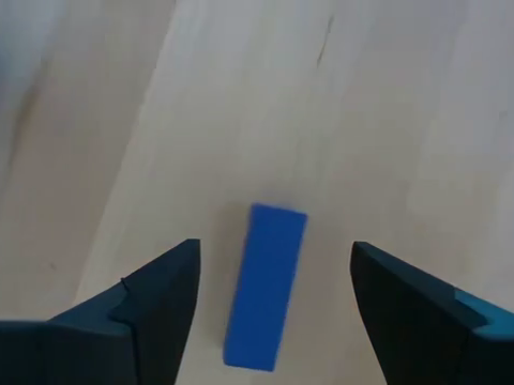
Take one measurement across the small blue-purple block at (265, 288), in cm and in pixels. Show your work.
Real size ≈ 2.6 cm
Opposite edges: (237, 283), (290, 293)
Apparent size = √((290 − 237)² + (293 − 283)²) = 54 px
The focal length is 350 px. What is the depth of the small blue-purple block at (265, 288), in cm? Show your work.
Depth = focal length × real size ÷ apparent size = 350 × 2.6 ÷ 54 = 16.9 cm
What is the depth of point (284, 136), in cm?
18.3
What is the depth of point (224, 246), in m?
0.176
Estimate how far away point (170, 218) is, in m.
0.174
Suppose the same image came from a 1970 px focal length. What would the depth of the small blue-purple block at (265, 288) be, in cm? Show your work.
Depth = focal length × real size ÷ apparent size = 1970 × 2.6 ÷ 54 = 94.9 cm
